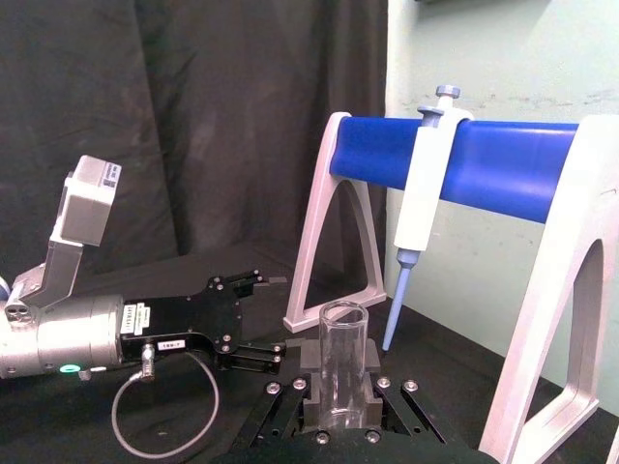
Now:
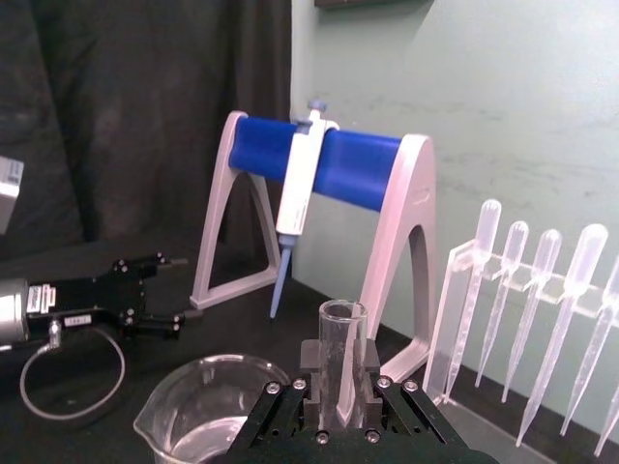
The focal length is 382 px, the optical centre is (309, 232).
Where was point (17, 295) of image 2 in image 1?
[112, 313]
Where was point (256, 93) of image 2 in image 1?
[350, 99]
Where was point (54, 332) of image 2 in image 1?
[147, 357]
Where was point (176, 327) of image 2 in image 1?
[277, 358]
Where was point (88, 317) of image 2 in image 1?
[182, 342]
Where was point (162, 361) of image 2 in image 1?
[256, 391]
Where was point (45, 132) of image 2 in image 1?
[146, 147]
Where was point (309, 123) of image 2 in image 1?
[440, 112]
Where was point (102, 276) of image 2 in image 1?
[196, 295]
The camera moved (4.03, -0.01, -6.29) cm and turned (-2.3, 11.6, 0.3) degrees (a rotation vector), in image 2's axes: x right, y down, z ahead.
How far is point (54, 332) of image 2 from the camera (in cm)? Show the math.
Same point in image 1: (147, 357)
Lens distortion: small
Corrected for the turn = (147, 357) rotated by (2.3, -11.6, -0.3) degrees = (49, 355)
Disparity in y = 355 - 332 = 23 px
Pixels from centre = 355 - 232 = 123 px
Depth = (focal length * move down - pixels from centre * move ahead) / disparity = (382 * (-0.01) - 123 * (-6.29)) / 23 = (-3.82 - (-773.67)) / 23 = 769.85 / 23 = 33.5 cm
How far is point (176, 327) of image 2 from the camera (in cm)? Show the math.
Same point in image 1: (277, 358)
Lens distortion: small
Corrected for the turn = (277, 358) rotated by (2.3, -11.6, -0.3) degrees = (198, 346)
Disparity in x = 198 - 176 = 22 px
Pixels from centre = 198 - 309 = -111 px
Depth = (focal length * move right - pixels from centre * move ahead) / disparity = (382 * 4.03 - (-111) * (-6.29)) / 22 = (1539.46 - 698.19) / 22 = 841.27 / 22 = 38.2 cm
